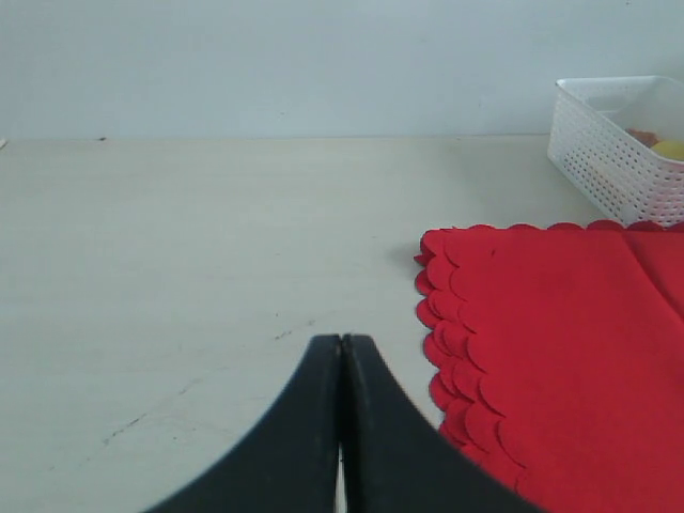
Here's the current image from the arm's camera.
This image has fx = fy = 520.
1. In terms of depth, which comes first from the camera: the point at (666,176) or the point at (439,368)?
The point at (439,368)
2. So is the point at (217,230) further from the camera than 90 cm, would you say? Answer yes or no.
No
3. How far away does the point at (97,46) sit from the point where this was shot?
60.3 cm
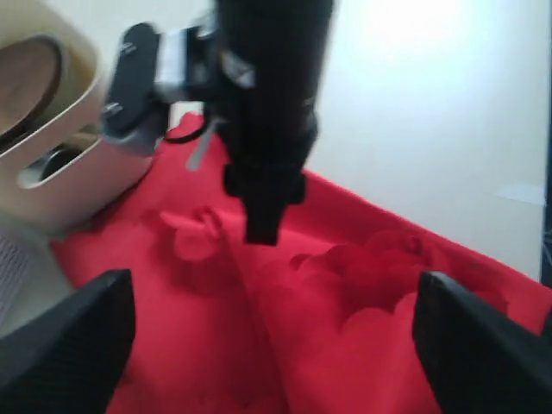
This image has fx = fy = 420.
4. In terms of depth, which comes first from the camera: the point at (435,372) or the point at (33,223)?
The point at (435,372)
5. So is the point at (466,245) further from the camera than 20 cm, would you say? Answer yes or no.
Yes
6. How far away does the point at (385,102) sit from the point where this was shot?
46.9 cm
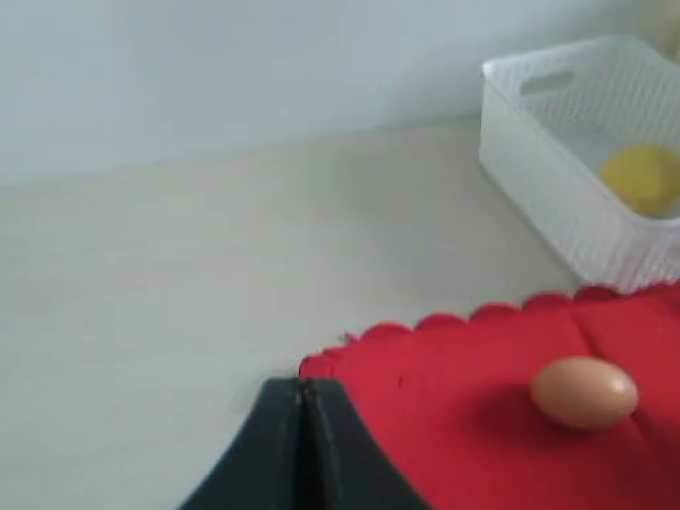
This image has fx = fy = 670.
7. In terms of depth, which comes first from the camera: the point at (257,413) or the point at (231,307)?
The point at (257,413)
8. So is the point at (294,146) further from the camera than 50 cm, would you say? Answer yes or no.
Yes
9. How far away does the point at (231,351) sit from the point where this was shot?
45.4 cm
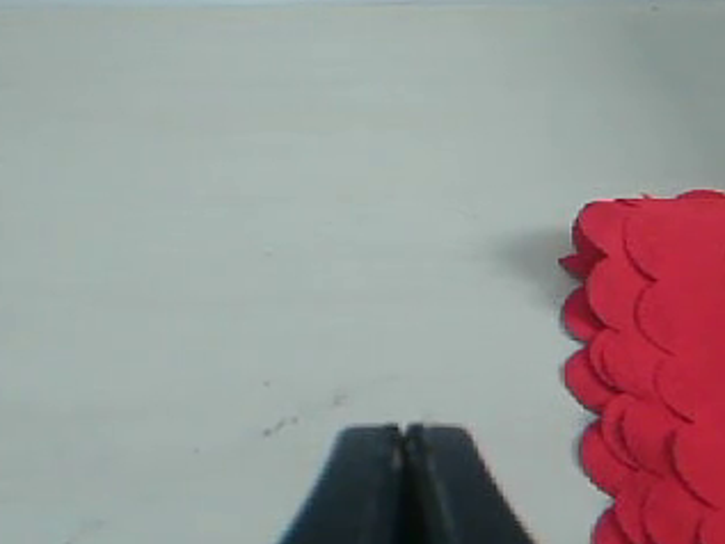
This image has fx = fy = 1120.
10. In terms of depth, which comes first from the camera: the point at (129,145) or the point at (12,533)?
The point at (12,533)
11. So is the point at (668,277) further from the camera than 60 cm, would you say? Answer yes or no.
No
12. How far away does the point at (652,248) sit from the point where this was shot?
45.2 cm
